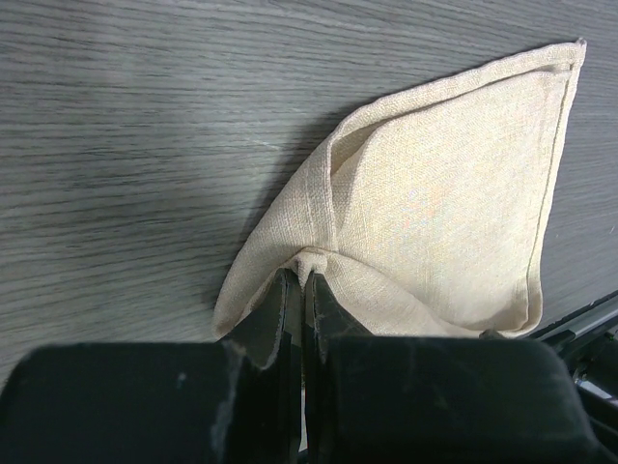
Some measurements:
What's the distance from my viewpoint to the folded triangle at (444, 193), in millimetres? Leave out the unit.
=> 192
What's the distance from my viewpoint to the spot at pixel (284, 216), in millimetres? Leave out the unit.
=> 140
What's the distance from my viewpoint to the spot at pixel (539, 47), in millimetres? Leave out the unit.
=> 188
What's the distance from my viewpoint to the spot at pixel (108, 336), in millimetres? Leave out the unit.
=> 130
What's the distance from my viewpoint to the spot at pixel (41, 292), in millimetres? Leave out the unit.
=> 112
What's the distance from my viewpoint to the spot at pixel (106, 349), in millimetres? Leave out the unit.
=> 34
